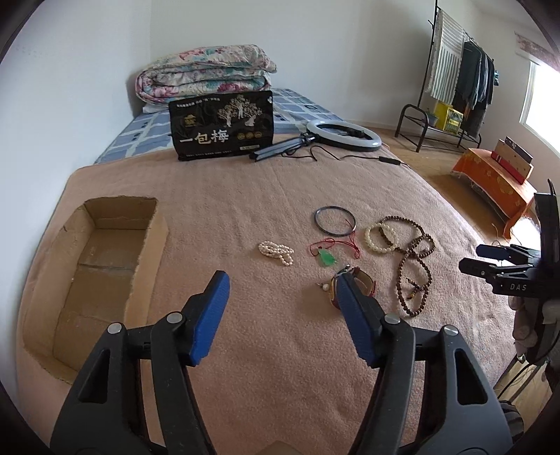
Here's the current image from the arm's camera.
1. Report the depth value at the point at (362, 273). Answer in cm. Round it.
26 cm
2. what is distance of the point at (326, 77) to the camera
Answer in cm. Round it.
147 cm
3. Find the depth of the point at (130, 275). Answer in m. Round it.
0.23 m
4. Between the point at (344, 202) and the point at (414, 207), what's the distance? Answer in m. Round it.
0.17 m
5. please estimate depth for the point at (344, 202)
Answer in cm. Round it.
39 cm
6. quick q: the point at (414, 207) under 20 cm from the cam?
nope
